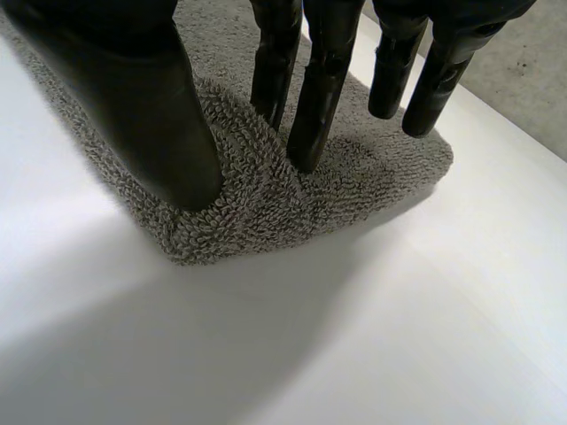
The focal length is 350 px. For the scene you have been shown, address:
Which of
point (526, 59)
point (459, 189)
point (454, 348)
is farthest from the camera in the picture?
point (526, 59)

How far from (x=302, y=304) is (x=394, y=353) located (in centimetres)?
6.9

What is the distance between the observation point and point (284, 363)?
201 mm

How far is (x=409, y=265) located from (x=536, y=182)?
30.9cm

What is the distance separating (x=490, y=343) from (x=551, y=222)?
22.5cm

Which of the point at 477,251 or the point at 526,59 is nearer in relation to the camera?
the point at 477,251

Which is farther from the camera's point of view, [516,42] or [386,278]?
[516,42]

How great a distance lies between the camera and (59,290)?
18.3 centimetres

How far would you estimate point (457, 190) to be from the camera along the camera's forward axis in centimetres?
36.5

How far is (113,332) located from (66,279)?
3.9 centimetres

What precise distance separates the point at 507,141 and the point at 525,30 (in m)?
0.20

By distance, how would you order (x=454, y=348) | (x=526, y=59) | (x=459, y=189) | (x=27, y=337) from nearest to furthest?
1. (x=27, y=337)
2. (x=454, y=348)
3. (x=459, y=189)
4. (x=526, y=59)

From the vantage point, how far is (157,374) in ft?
0.58

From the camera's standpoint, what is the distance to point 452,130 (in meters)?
0.47

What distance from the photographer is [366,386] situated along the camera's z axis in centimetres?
20.9

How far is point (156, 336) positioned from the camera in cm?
18.6

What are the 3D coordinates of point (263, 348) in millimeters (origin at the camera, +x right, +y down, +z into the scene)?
(-10, 81, 202)

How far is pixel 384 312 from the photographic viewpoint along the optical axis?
0.24 meters

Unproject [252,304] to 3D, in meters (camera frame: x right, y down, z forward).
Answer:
(-0.017, 0.058, 0.214)

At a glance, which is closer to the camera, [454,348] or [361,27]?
[454,348]

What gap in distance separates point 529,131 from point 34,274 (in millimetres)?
717

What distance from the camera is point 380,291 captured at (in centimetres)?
25.3

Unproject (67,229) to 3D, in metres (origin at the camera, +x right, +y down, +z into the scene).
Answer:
(-0.124, 0.012, 0.202)
